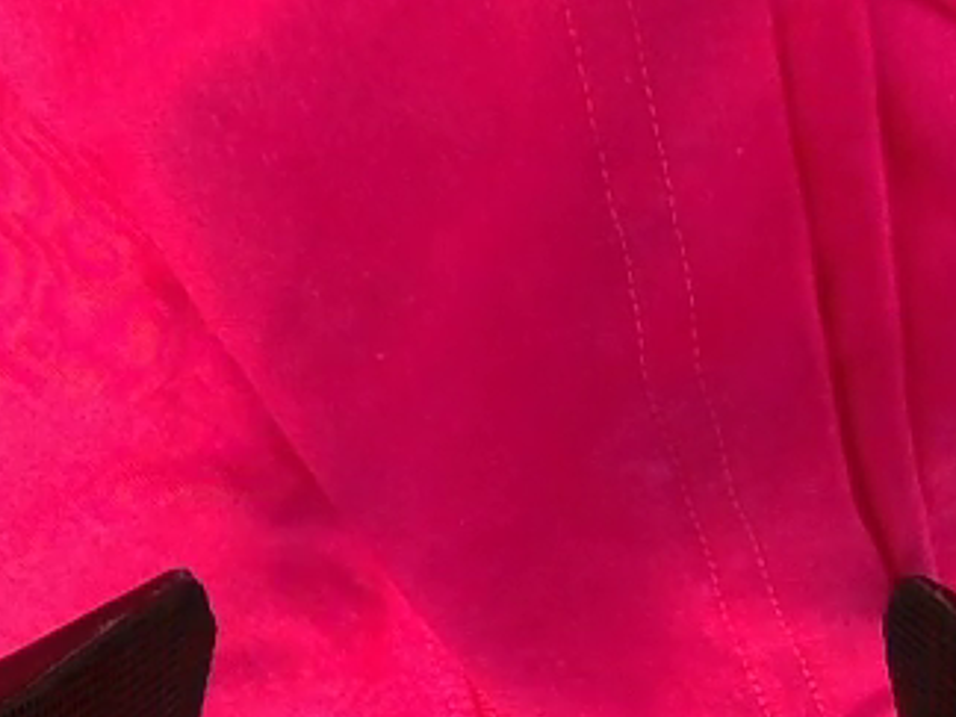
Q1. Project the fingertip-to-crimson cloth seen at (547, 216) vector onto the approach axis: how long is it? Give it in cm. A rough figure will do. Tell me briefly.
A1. 3cm along the approach axis.

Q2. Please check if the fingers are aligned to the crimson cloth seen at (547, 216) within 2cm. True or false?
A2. false

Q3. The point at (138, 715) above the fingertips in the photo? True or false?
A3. False.

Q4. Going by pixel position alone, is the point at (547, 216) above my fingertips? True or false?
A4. True.

